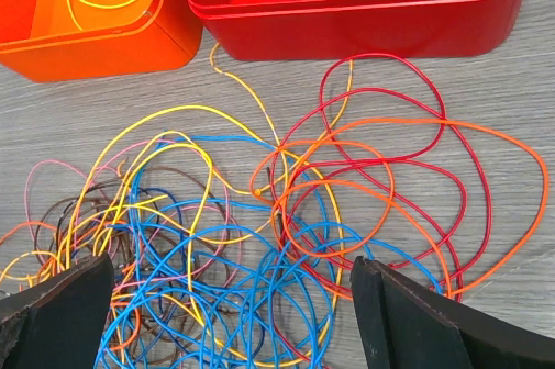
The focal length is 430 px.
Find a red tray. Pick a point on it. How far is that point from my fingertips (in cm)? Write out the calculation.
Where the fingertips would meet: at (232, 271), depth ≈ 14.9 cm
Red tray: at (450, 21), depth ≈ 21.6 cm
Ahead = object depth − fingertip depth = 21.6 − 14.9 = 6.7 cm
Right of the fingertips ≈ 10.9 cm
Down from the fingertips ≈ -11.9 cm
Straight-line distance = √(ahead² + right² + down²) = √(6.7² + 10.9² + (-11.9)²) = 17.5 cm
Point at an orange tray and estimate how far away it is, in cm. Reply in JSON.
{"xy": [22, 28], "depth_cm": 38.4}
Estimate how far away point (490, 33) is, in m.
0.224
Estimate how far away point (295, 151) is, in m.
0.278
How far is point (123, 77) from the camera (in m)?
0.345
